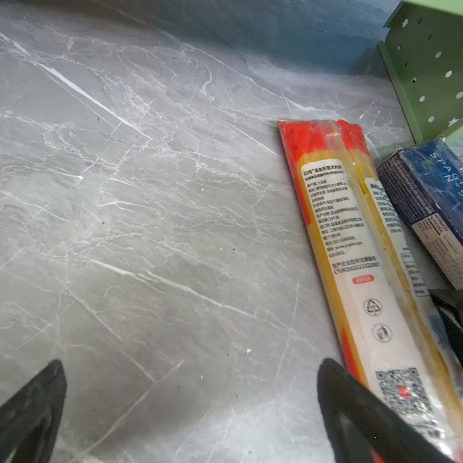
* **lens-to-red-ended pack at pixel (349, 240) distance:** 0.203m.
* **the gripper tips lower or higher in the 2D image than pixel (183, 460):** Higher.
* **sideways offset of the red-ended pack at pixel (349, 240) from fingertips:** Right: 0.125m.
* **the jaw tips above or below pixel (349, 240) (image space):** Below.
